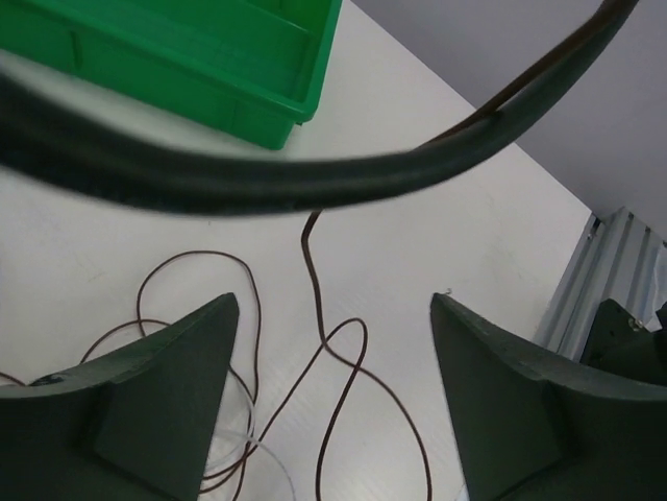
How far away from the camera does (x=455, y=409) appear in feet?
0.393

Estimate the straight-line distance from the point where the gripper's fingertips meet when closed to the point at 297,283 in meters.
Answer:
0.164

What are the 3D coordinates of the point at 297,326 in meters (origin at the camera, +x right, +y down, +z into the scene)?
(-0.027, 0.049, 0.293)

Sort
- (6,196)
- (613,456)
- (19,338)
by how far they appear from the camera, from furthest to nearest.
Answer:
1. (6,196)
2. (19,338)
3. (613,456)

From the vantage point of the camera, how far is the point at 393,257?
0.362 meters

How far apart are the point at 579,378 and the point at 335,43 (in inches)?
20.96

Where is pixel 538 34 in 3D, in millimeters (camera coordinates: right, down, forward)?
(266, -291, 531)

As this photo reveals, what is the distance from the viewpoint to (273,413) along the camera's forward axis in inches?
10.05

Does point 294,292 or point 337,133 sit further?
point 337,133

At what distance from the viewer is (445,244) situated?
397 millimetres

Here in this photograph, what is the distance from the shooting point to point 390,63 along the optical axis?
1.782 ft

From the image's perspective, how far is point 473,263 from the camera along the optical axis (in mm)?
398

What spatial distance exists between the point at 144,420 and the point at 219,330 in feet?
0.163

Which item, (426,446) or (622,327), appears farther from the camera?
(622,327)

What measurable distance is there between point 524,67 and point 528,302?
1.154ft

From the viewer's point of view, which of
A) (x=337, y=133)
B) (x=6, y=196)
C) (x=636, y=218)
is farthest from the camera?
(x=636, y=218)

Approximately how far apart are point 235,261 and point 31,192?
0.140 m

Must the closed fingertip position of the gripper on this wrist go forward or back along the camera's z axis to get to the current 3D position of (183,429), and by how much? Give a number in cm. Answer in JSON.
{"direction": "back", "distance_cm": 4.9}

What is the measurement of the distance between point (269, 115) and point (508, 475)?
311 mm

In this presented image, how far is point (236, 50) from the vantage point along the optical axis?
0.428 meters

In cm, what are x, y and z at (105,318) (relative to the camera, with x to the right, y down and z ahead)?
(-14.0, 3.7, 24.6)

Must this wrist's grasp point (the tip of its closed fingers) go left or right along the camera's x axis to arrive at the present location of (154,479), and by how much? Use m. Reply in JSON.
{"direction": "left", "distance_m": 0.037}

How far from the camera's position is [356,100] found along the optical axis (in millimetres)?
467

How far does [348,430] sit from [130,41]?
12.26 inches

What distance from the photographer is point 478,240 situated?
0.420m

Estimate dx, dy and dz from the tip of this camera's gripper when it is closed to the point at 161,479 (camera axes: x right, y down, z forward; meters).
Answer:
(-0.036, 0.031, -0.061)
